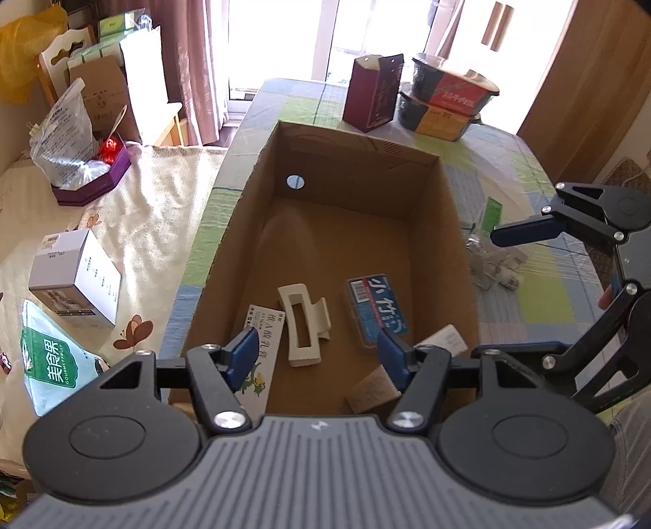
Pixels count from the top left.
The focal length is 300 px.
The spot at (170, 232) sits 71.0 centimeters from the camera.
The spot at (107, 58) sits 65.1 centimeters from the camera.
The spot at (239, 206) sits 25.9 centimeters from the camera.
